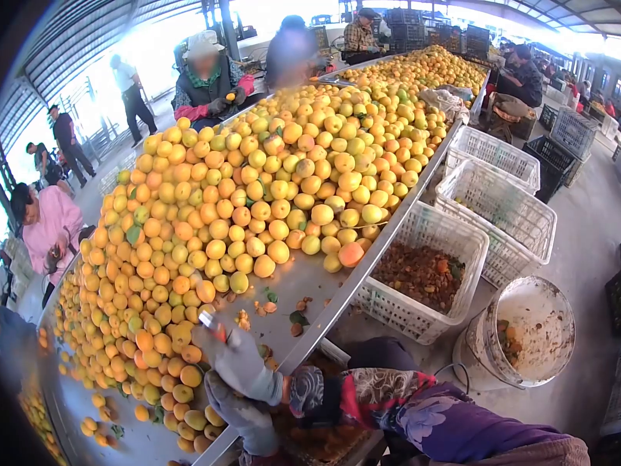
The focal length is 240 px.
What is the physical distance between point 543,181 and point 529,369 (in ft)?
4.045

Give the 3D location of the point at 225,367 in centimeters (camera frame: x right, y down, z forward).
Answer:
(-10.4, 15.3, 23.3)

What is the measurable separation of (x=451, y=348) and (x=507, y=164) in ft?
3.729

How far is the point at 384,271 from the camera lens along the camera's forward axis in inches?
35.14

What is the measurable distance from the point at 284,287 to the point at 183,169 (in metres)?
0.380

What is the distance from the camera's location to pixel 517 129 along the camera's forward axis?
1.423 metres

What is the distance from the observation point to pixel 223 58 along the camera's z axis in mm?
1144

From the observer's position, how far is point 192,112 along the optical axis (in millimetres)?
1161

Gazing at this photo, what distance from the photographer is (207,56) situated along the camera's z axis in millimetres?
1085

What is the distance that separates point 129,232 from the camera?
1.527 ft

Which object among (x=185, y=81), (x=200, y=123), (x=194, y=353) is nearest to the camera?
(x=194, y=353)

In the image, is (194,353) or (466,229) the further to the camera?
(466,229)

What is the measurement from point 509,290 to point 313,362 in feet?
2.199

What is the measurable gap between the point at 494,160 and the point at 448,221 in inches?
33.95

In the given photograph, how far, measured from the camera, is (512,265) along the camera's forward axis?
2.147ft

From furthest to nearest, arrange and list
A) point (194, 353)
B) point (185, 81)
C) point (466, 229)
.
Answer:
1. point (185, 81)
2. point (466, 229)
3. point (194, 353)

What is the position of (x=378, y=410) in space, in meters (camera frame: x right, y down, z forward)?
(0.078, 0.228, 0.234)

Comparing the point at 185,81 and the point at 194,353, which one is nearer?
the point at 194,353

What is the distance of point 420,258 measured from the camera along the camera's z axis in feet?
2.700

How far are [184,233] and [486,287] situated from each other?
110.3cm

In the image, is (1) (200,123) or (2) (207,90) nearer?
(2) (207,90)

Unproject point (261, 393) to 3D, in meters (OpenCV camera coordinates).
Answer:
(-0.067, 0.196, 0.243)

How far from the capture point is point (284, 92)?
1.320 m
